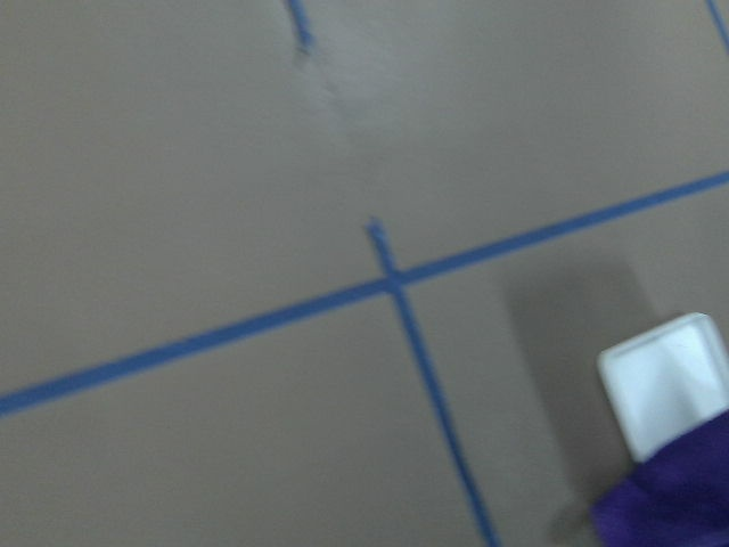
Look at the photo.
depth order pixel column 669, row 195 vs pixel column 191, row 375 - farther ... pixel column 669, row 195
more distant: pixel column 657, row 466 or pixel column 256, row 496 ... pixel column 657, row 466
pixel column 300, row 109 depth from viewpoint (centimeters) ... 33.6
distance pixel column 191, row 375 to pixel column 669, row 195 (centimeters) ... 38.1
d(pixel column 300, row 109, pixel column 370, row 173) (centimeters) ... 6.0
distance from camera to pixel column 370, row 173 (centimeters) ... 34.3
